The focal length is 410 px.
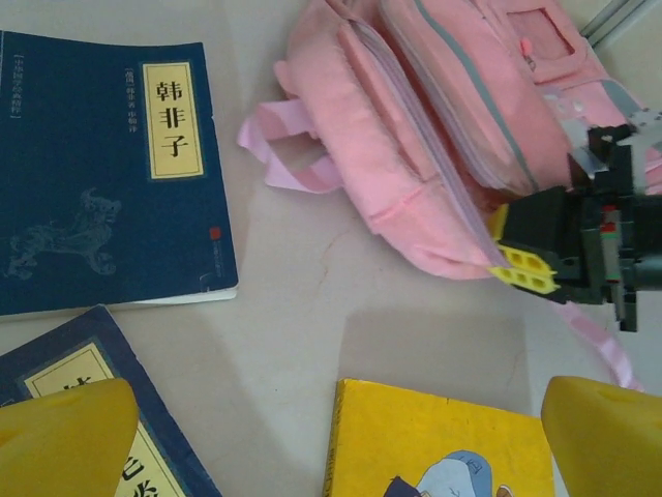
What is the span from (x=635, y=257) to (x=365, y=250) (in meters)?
0.16

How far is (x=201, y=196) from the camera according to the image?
24.5cm

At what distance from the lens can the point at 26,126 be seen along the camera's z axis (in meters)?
0.23

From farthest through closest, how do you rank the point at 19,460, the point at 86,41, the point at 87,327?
the point at 86,41
the point at 87,327
the point at 19,460

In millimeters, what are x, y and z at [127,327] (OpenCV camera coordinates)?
(-108, 42, 215)

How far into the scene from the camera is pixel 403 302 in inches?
11.46

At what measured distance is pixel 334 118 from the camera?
26.4 centimetres

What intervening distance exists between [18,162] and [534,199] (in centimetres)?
30.3

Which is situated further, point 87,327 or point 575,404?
point 87,327

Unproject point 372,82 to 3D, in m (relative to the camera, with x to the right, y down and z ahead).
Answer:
(0.027, -0.109, 0.267)

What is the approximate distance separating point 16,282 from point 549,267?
0.29 metres

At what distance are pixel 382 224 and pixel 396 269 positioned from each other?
44 millimetres

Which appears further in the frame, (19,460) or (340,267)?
(340,267)

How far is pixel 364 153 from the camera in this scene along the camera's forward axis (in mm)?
261

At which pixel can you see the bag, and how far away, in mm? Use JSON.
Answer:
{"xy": [414, 136], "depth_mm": 261}

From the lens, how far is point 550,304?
0.35 meters

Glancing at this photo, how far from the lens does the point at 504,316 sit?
0.32 meters

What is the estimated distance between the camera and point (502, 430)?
0.25 metres
